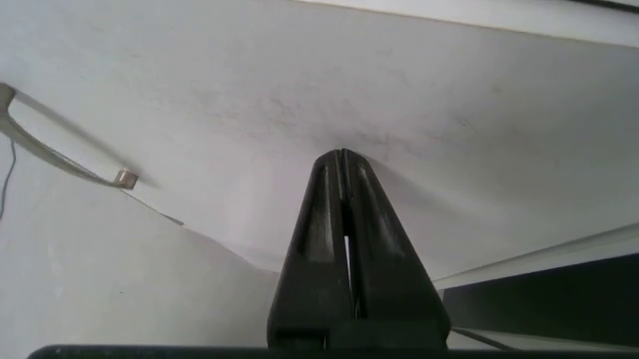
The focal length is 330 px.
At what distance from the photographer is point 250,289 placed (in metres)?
0.833

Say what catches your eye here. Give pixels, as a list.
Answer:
- handle [59,160]
